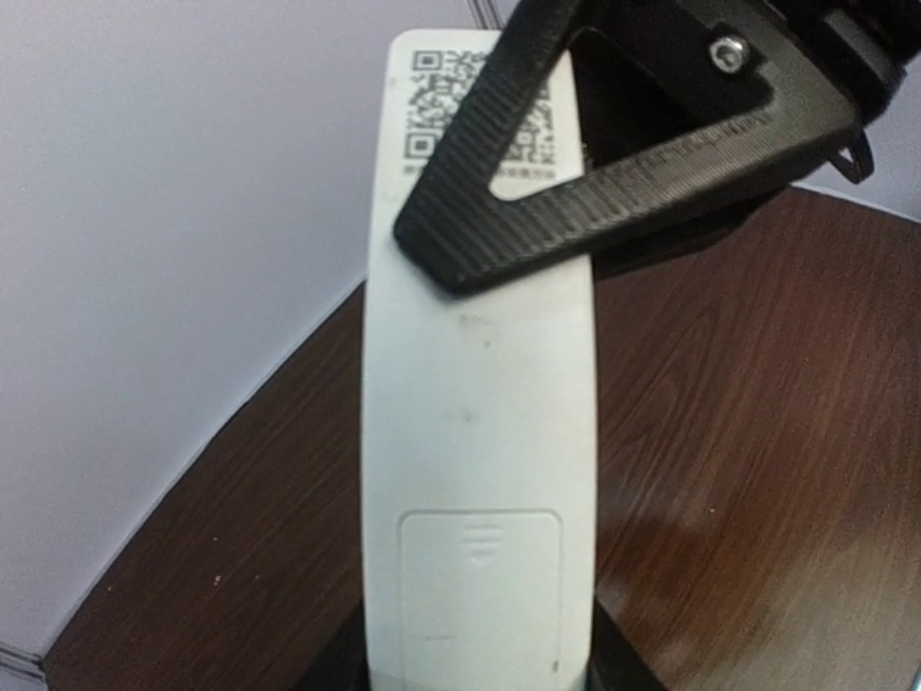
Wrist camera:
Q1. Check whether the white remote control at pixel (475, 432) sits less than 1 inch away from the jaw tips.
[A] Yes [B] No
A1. B

